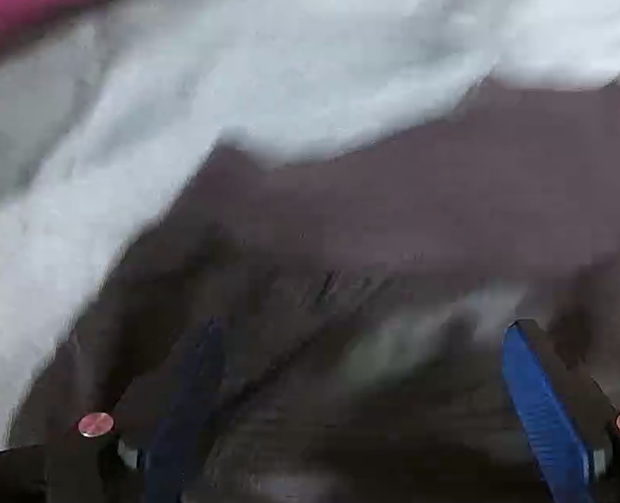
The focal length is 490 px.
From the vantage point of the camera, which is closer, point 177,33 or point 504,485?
point 504,485

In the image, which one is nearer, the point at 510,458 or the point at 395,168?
the point at 510,458

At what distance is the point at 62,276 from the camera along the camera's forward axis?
22.8 cm

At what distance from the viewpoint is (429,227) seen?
188 millimetres

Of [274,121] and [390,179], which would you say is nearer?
[390,179]

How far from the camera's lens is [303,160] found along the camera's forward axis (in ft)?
0.752

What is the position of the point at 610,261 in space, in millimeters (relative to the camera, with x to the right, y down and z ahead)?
(118, 7, 167)

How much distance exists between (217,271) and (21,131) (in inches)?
8.06

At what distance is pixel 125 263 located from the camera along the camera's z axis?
7.18 inches

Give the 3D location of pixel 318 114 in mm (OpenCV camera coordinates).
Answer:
(4, -76, 263)

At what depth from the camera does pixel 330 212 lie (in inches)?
7.87

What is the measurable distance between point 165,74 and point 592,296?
253 mm

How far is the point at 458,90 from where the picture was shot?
0.868ft

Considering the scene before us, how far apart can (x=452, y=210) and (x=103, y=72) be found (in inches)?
8.81

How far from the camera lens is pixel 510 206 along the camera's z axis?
7.45 inches

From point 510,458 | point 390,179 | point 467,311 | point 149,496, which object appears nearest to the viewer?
point 149,496

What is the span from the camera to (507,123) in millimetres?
213

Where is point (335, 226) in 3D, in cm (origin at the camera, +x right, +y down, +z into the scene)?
(1.0, -1.0, 19.5)

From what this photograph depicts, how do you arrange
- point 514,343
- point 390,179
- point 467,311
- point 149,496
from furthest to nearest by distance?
point 390,179, point 467,311, point 514,343, point 149,496

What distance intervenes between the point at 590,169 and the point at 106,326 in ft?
0.704

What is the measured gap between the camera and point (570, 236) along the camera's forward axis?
0.580 ft

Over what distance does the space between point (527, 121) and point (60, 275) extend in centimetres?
24.7

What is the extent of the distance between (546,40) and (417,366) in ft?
0.912
